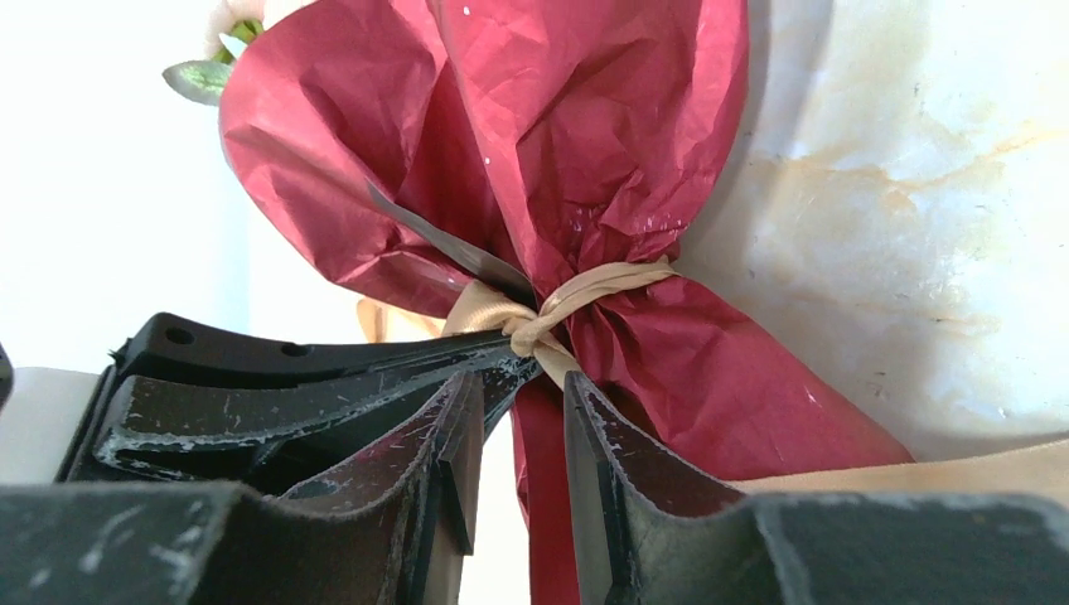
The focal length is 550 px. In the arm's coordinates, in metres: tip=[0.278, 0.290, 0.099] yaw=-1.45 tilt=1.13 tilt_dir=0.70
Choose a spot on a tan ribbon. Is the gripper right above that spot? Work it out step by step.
Tan ribbon: at (1022, 472)
Going straight down, the gripper lands at: (555, 376)
Gap right in the image ≈ 0.094 m
Gap up in the image ≈ -0.020 m
Image right, in the arm's axes = (cos(yaw), sin(yaw)) = (cos(-1.45), sin(-1.45)) = (0.121, -0.993)
Image up, in the arm's axes = (-sin(yaw), cos(yaw)) = (0.993, 0.121)
Move = gap right × image right + gap up × image up = 0.094 × (0.121, -0.993) + (-0.020) × (0.993, 0.121) = (-0.008, -0.096) m
New position = tip + move = (0.278, 0.290) + (-0.008, -0.096) = (0.270, 0.194) m
Length of the move = √((-0.008)² + (-0.096)²) = 0.096 m
Lined up (within 0.02 m)? 0.096 ≥ 0.02, so no
